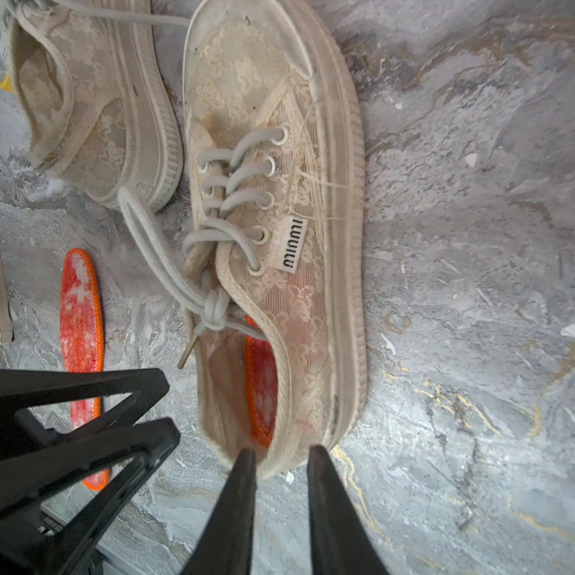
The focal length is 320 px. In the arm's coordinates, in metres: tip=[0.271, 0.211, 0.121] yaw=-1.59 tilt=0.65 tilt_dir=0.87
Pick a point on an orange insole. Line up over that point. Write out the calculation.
Orange insole: pixel (81, 304)
Spot straight below the gripper: (382, 363)
Error right in the picture ≈ -0.300 m
Error up in the picture ≈ 0.011 m
Picture right, in the arm's axes = (cos(yaw), sin(yaw)) = (cos(-1.59), sin(-1.59)) = (-0.019, -1.000)
Picture up, in the arm's axes = (-sin(yaw), cos(yaw)) = (1.000, -0.019)
Move = error right · picture right + error up · picture up = -0.300 · (-0.019, -1.000) + 0.011 · (1.000, -0.019) = (0.017, 0.300) m
Target = tip + move = (0.271, 0.211) + (0.017, 0.300) = (0.288, 0.511) m
Distance to move = √(0.017² + 0.300²) = 0.300 m
Lined up before the move (within 0.02 m)? 0.300 ≥ 0.02, so no
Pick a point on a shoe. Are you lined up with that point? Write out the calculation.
Shoe: pixel (81, 66)
Spot straight below the gripper: (382, 363)
Error right in the picture ≈ -0.175 m
Error up in the picture ≈ 0.170 m
Picture right, in the arm's axes = (cos(yaw), sin(yaw)) = (cos(-1.59), sin(-1.59)) = (-0.019, -1.000)
Picture up, in the arm's axes = (-sin(yaw), cos(yaw)) = (1.000, -0.019)
Move = error right · picture right + error up · picture up = -0.175 · (-0.019, -1.000) + 0.170 · (1.000, -0.019) = (0.173, 0.172) m
Target = tip + move = (0.271, 0.211) + (0.173, 0.172) = (0.444, 0.383) m
Distance to move = √(0.173² + 0.172²) = 0.244 m
Lined up (within 0.02 m)? 0.244 ≥ 0.02, so no
